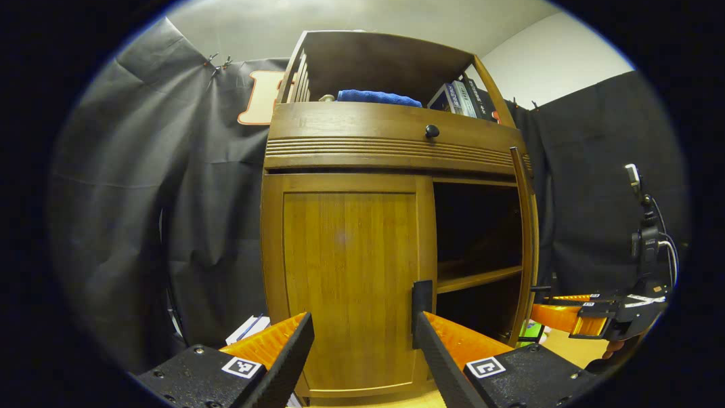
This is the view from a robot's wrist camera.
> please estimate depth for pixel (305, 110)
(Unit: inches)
13.3
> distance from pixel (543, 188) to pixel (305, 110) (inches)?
47.1
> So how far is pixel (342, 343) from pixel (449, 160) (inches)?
15.4
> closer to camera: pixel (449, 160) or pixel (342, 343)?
pixel (342, 343)
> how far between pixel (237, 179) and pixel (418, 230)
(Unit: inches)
24.1
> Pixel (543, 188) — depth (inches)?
33.9
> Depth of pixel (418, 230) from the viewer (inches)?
12.8
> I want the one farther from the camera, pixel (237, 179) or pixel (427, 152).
pixel (237, 179)
